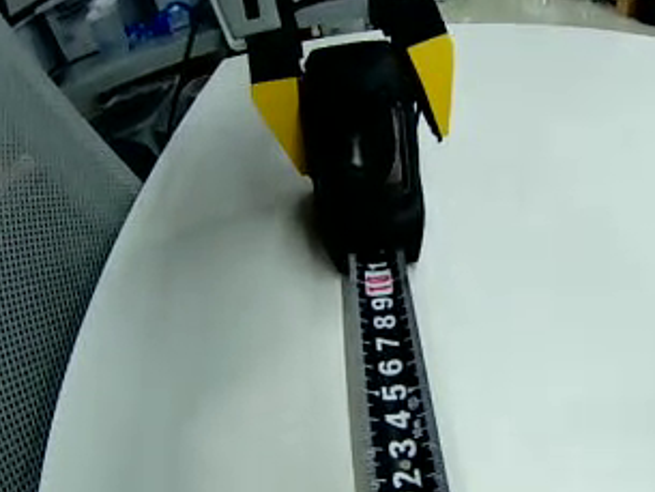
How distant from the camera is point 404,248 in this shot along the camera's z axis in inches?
7.33

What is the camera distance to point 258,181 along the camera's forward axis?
27.6cm

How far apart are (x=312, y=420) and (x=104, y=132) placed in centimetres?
141.7

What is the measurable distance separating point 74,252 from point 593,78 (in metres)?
0.431

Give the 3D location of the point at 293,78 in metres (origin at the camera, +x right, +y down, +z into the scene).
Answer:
(-0.017, -0.072, 0.186)

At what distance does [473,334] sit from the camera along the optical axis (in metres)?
0.164

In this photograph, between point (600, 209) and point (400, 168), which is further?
point (600, 209)

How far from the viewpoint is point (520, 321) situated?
6.45 inches

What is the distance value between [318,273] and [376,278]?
3.5 centimetres

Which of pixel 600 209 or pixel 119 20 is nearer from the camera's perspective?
pixel 600 209

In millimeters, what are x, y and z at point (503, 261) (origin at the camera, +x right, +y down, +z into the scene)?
(77, 6, 190)

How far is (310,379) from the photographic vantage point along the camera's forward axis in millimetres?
163

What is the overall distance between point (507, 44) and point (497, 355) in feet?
1.294

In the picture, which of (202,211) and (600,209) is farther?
(202,211)

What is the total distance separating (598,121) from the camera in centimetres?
27.8

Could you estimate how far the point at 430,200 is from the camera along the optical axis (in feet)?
0.755

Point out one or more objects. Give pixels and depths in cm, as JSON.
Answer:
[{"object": "black tape measure case", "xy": [361, 145], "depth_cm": 17.0}]

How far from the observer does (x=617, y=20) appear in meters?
3.173
